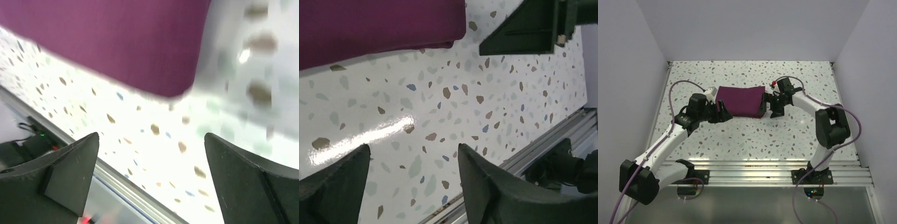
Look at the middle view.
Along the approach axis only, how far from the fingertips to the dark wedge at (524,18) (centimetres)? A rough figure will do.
15 centimeters
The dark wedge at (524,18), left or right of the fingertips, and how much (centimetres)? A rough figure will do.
Right by 11 centimeters
